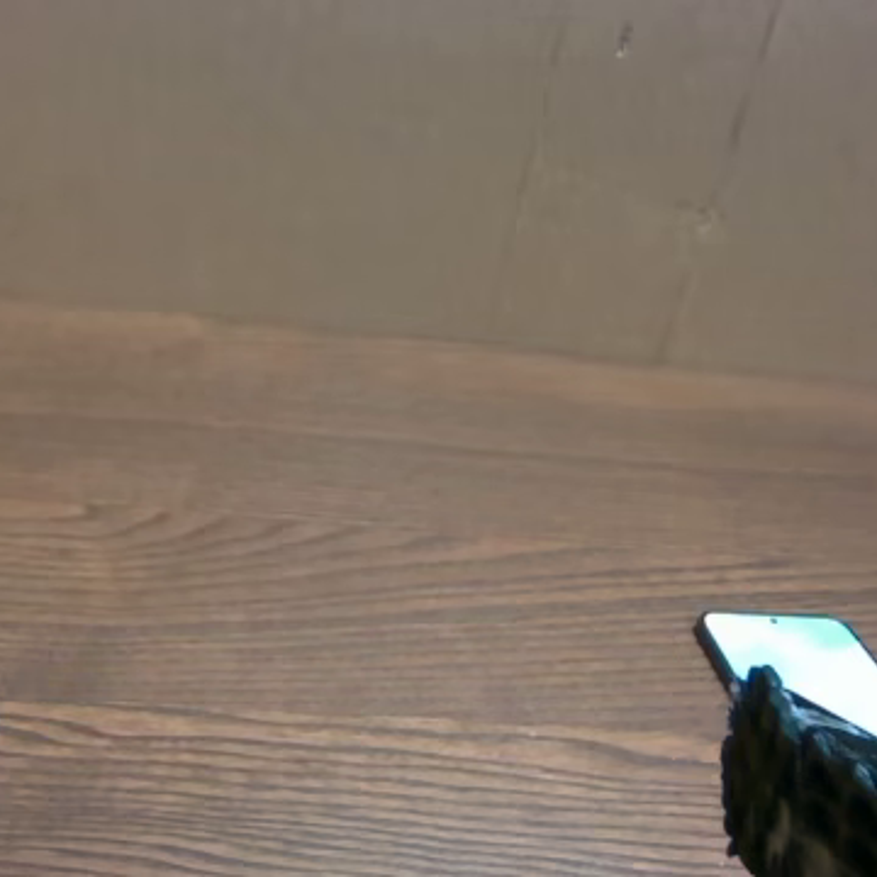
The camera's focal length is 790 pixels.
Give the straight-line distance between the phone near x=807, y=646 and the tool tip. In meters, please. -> 0.338
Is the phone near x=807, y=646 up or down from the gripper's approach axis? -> down
